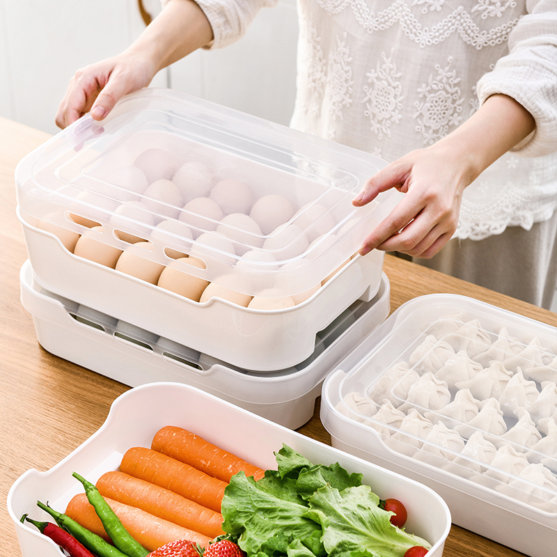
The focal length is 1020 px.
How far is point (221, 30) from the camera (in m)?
1.36
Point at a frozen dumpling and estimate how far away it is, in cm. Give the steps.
Location: (427, 394)
Edge pixels: (400, 406), (448, 388)
Span in pixels = √((448 - 400)² + (406 - 388)²) = 51 px
Actual span ≈ 4.9 cm
Depth = focal length × actual span / span in pixels = 1020 × 4.9 / 51 = 98.0 cm
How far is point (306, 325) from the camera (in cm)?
96.4
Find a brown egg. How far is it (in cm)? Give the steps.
Location: (183, 278)
Edge pixels: (164, 269), (205, 288)
Span in pixels = √((205 - 164)² + (288 - 269)²) = 45 px
Actual span ≈ 4.3 cm
Depth = focal length × actual span / span in pixels = 1020 × 4.3 / 45 = 97.5 cm
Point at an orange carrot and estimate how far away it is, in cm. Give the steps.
Location: (132, 523)
Edge pixels: (67, 507), (207, 543)
Span in pixels = √((207 - 67)² + (543 - 507)²) = 145 px
Actual span ≈ 13.0 cm
Depth = focal length × actual span / span in pixels = 1020 × 13.0 / 145 = 91.4 cm
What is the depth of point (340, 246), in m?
0.99
